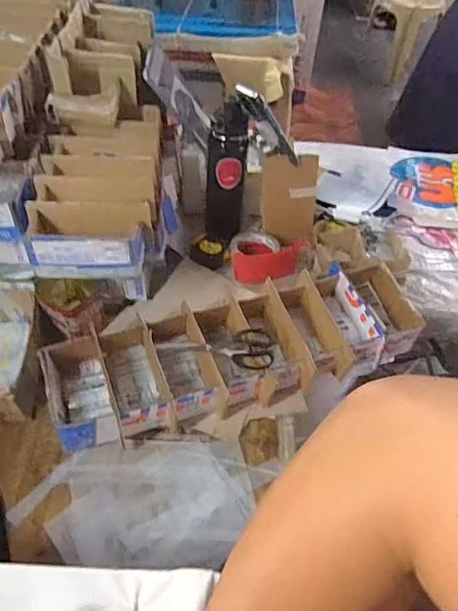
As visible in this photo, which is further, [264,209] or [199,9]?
[199,9]

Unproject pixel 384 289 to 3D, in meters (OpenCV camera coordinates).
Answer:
(0.295, -0.027, 0.937)

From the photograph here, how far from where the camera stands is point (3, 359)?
32.94 inches

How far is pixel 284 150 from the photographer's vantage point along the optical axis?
0.964 meters

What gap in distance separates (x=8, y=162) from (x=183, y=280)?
1.194 ft

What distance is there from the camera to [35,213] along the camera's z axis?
29.61 inches

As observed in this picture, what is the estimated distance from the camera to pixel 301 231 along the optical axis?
1.044 meters

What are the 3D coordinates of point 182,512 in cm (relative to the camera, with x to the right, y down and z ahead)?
(-6.9, 30.9, 70.7)

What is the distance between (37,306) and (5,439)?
231 mm

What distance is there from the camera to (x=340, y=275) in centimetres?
92.3

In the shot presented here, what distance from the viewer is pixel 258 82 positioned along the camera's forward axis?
1475mm

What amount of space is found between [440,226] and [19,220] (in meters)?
0.917

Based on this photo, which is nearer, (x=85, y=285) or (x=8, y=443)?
(x=8, y=443)

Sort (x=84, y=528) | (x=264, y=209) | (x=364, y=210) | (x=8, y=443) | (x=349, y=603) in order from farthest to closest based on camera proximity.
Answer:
1. (x=364, y=210)
2. (x=264, y=209)
3. (x=8, y=443)
4. (x=84, y=528)
5. (x=349, y=603)

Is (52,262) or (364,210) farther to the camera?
(364,210)

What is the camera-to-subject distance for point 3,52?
0.962 m

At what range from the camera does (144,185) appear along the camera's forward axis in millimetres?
817

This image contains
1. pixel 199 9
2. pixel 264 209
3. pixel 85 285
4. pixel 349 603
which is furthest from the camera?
pixel 199 9

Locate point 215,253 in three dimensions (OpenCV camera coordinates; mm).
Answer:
(-28, -101, 1016)

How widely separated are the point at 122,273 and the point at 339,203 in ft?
1.979

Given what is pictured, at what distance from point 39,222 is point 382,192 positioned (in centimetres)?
80.7

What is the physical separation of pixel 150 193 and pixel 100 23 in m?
0.459

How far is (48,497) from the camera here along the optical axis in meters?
0.695
